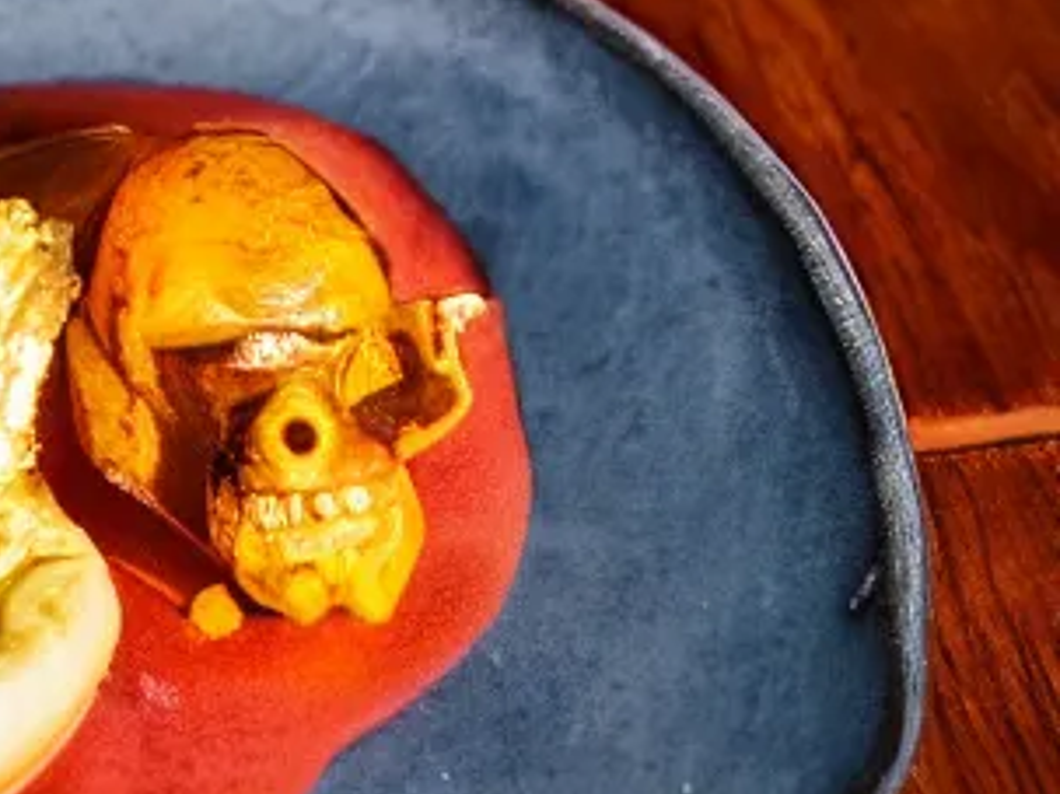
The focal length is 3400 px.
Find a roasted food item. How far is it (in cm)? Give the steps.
Pixel: (236, 351)
Edge pixels: (19, 141), (418, 540)
Apparent span = sqrt((418 - 19)^2 + (540 - 141)^2) = 564 px
Actual span: about 8.3 cm
Distance = focal length * actual span / apparent span = 3400 * 8.3 / 564 = 50.0 cm
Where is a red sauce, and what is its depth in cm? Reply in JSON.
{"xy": [166, 680], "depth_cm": 47.9}
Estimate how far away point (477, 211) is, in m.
0.54
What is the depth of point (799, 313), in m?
0.51
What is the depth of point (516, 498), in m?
0.50
